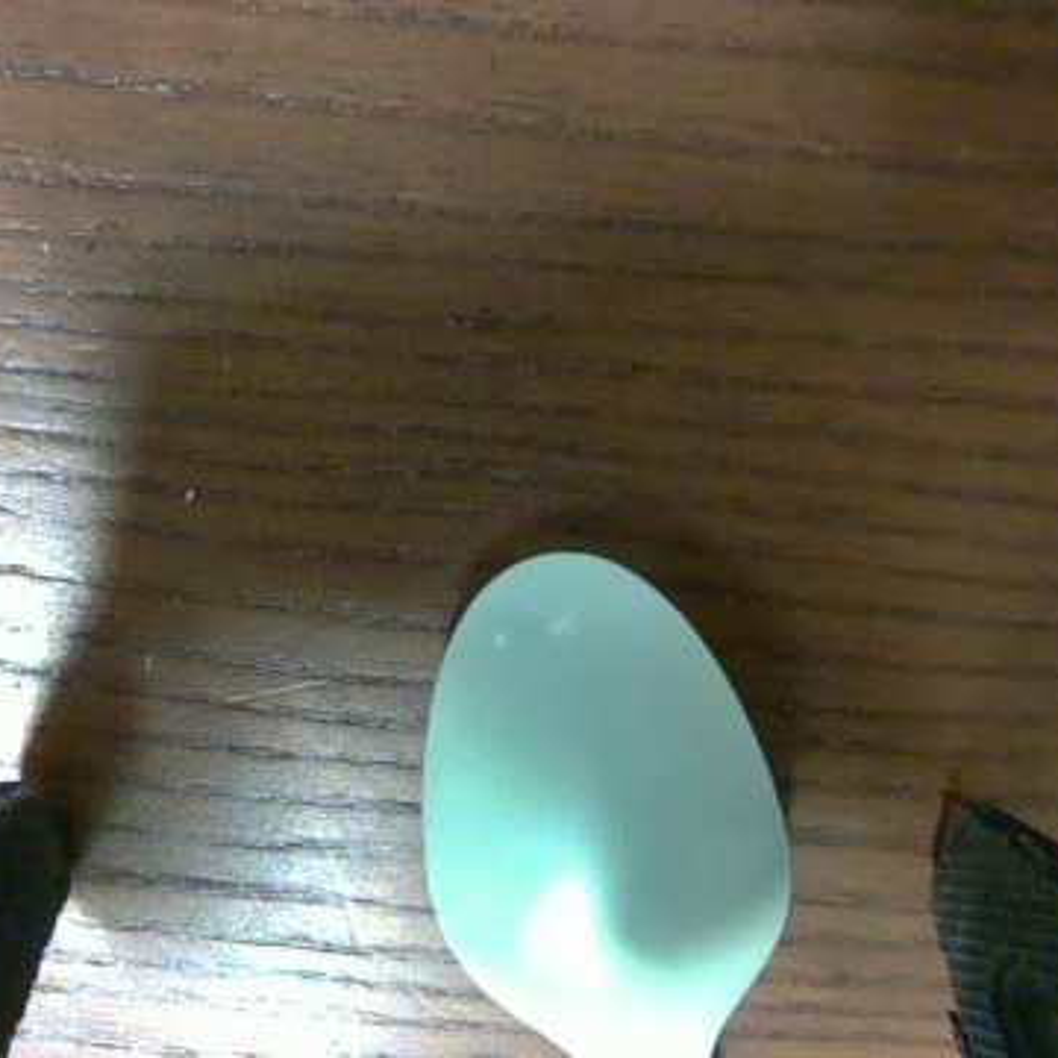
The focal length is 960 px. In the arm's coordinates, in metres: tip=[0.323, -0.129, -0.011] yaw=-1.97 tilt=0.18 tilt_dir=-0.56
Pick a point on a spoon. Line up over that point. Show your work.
Spoon: pixel (603, 821)
Spot straight below the gripper: (480, 875)
Offset right in the image: about 0.011 m
Offset up in the image: about 0.009 m
Image right, in the arm's axes = (cos(yaw), sin(yaw)) = (cos(-1.97), sin(-1.97)) = (-0.389, -0.921)
Image up, in the arm's axes = (-sin(yaw), cos(yaw)) = (0.921, -0.389)
Move = offset right * image right + offset up * image up = 0.011 * (-0.389, -0.921) + 0.009 * (0.921, -0.389) = (0.004, -0.014) m
Target = tip + move = (0.323, -0.129) + (0.004, -0.014) = (0.327, -0.143) m
Distance to move = sqrt(0.004^2 + (-0.014)^2) = 0.015 m
Lined up before the move (within 0.02 m)? 0.015 < 0.02, so yes
